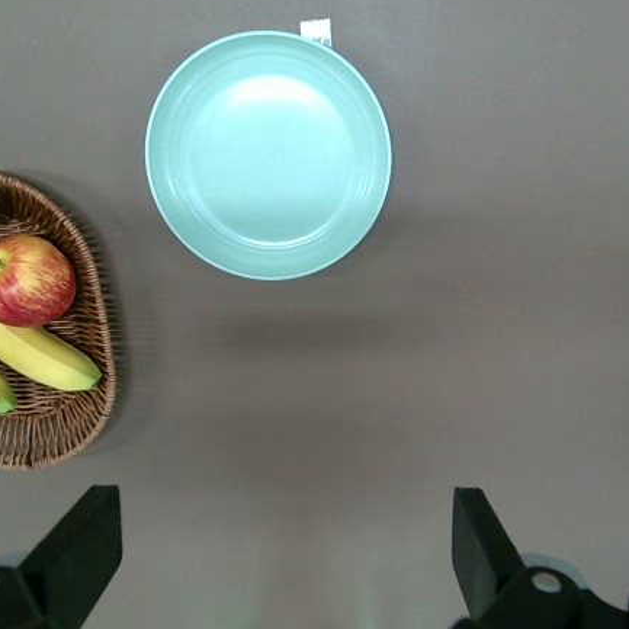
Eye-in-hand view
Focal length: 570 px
If I want the fingers aimed exactly at the apple, how do I shift them without going forward (cm)? Roughly is fine. left 23 cm, up 4 cm
How far apart sideways are the gripper tips and the pale mint-green plate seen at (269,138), and in what direction (cm)? Roughly is fine. left 4 cm
For this image, determine the depth of the pale mint-green plate. (in cm) Roughly is fine. approx. 47 cm
In gripper-forward terms, how far away is the apple from the tips (cm)? Roughly is fine. approx. 28 cm
